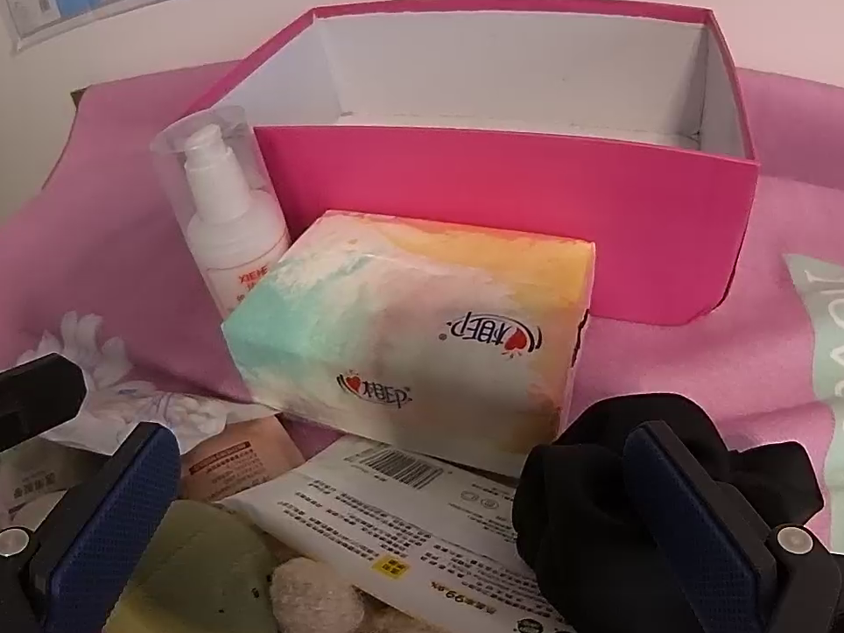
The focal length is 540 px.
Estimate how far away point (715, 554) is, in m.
0.067
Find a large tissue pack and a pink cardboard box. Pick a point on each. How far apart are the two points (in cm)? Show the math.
Large tissue pack: pixel (425, 337), depth ≈ 17.4 cm
Pink cardboard box: pixel (591, 120), depth ≈ 34.9 cm
Gap across the image ≈ 17.6 cm
Depth gap = 34.9 - 17.4 = 17.5 cm
Distance = sqrt(gap across the image^2 + depth gap^2) = sqrt(17.6^2 + 17.5^2) = 24.8 cm
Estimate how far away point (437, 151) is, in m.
0.209
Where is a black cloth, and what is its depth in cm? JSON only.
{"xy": [601, 570], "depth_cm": 9.5}
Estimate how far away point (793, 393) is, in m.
0.182
